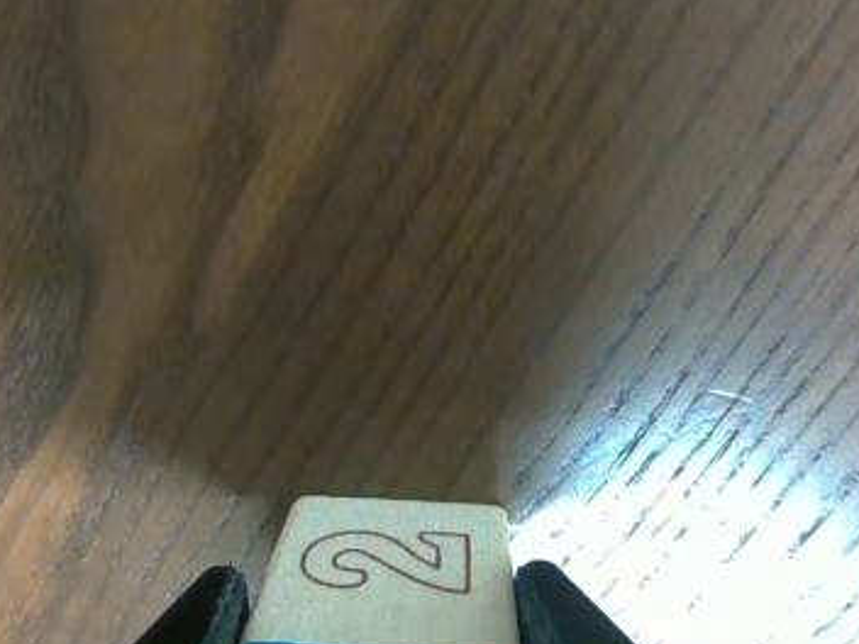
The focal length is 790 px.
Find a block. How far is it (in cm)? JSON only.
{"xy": [381, 637], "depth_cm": 8.0}
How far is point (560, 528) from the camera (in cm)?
10.8
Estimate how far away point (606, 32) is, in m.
0.089
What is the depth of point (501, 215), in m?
0.097
